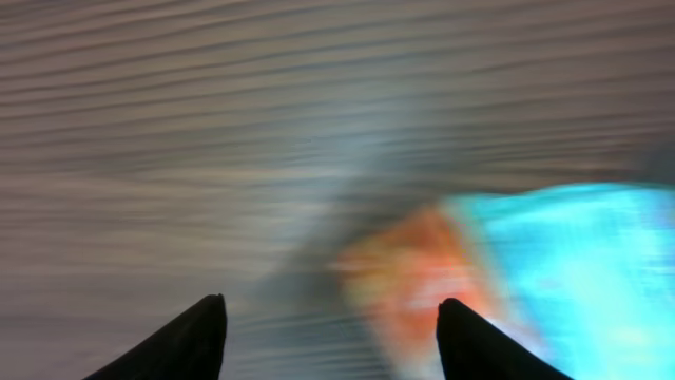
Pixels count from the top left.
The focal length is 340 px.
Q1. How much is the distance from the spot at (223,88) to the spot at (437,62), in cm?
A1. About 10.9 centimeters.

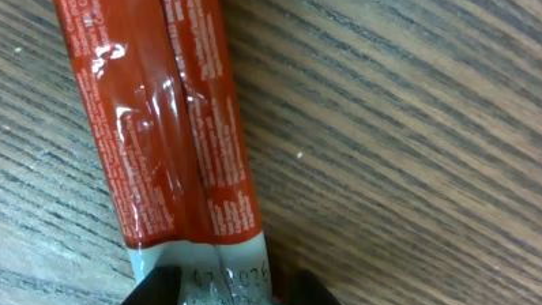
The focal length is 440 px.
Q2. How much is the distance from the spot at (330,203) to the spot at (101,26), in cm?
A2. About 5.8 centimeters.

